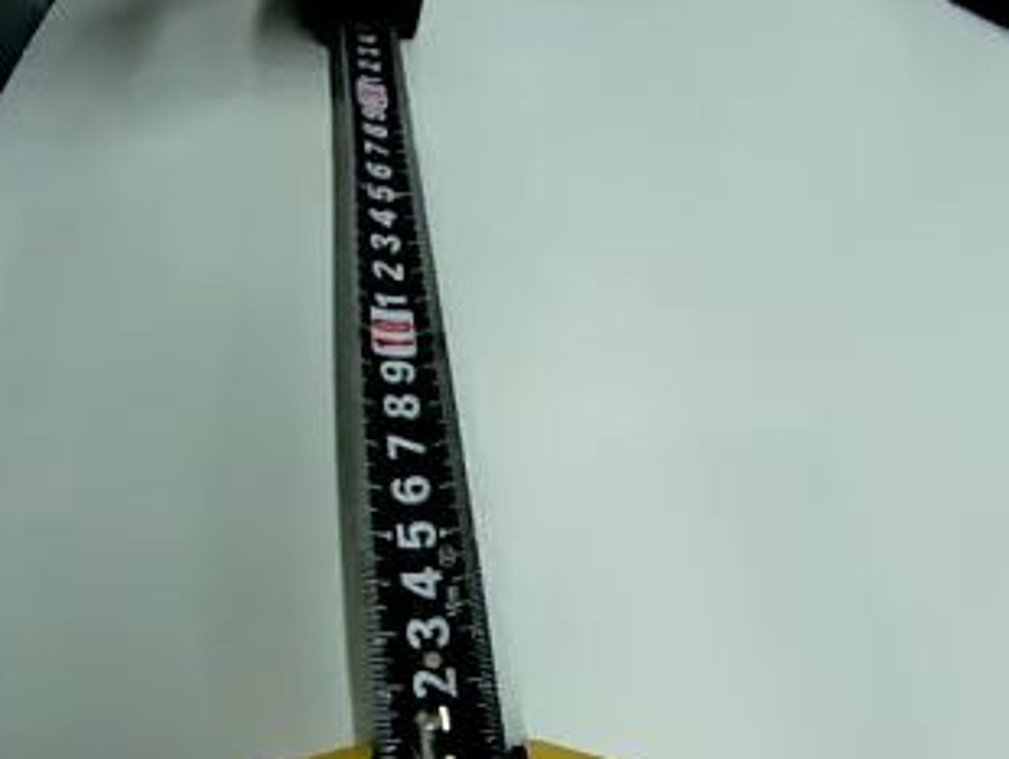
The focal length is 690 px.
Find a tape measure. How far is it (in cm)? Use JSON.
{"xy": [434, 701], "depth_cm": 11.3}
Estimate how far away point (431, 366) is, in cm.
16.3
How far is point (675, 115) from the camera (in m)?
0.221
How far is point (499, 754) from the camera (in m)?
0.109
